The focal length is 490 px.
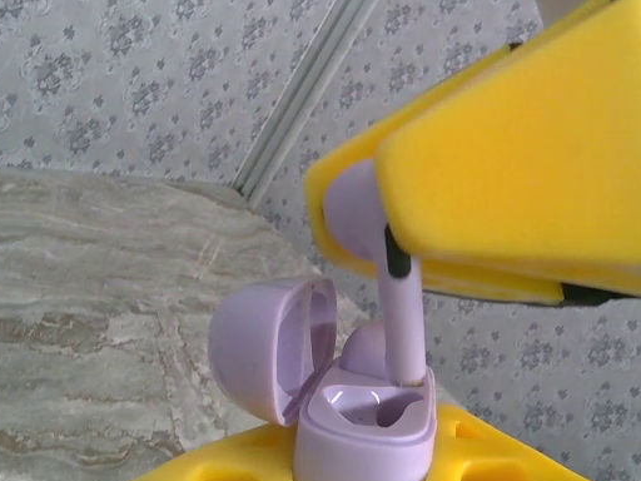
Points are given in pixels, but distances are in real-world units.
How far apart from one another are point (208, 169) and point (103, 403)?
0.51 m

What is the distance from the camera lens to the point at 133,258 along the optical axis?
513 millimetres

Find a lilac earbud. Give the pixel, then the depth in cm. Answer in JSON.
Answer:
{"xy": [401, 316], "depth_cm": 6.9}

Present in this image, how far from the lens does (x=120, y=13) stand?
1.789ft

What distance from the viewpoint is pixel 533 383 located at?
2.158ft

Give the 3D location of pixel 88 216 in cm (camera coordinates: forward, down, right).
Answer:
(53.4, -2.5, -24.5)

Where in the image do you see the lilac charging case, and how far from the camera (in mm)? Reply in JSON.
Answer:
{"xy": [361, 441], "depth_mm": 62}

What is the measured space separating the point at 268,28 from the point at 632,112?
2.364ft

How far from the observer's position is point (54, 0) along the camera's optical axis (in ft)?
1.61

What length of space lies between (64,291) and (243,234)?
0.30 m

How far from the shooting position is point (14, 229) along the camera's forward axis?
0.45 metres

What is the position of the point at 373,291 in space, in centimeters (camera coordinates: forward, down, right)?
(78.1, 8.2, 8.6)

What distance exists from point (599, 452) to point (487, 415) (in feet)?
0.49

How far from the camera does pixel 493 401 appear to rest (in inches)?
27.05

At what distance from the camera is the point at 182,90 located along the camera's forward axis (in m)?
0.67

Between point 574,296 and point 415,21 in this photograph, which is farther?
point 415,21

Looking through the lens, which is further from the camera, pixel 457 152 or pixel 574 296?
pixel 574 296

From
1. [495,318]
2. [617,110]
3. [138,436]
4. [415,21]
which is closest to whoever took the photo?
[617,110]

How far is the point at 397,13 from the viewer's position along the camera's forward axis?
0.75 meters
